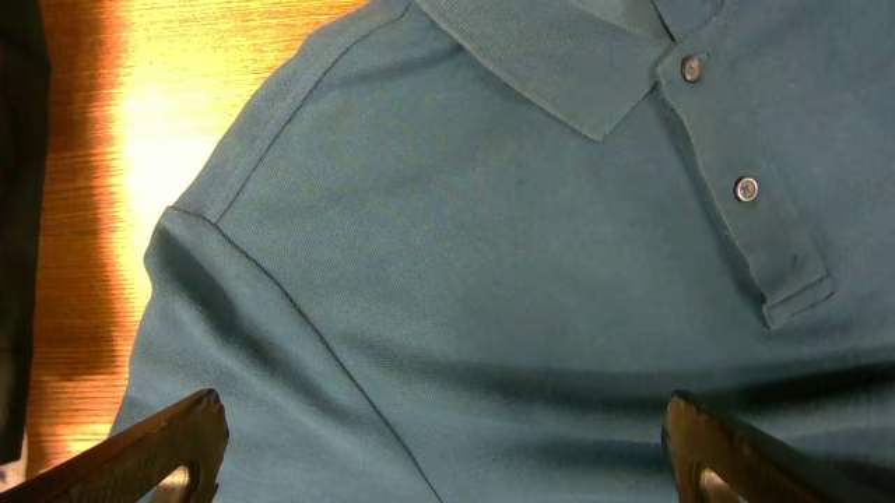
From the camera's view, the collar @ column 574, row 49 is located, with respect to the hand, on the right.
For the shirt @ column 529, row 218 versus the collar @ column 574, row 49 in the camera frame, the vertical direction is down.
In this photo, the way the collar @ column 574, row 49 must go, left or right, to reach the button @ column 747, row 186 is right.
The side of the image the shirt @ column 529, row 218 must move toward to reach the button @ column 747, row 186 is the right.
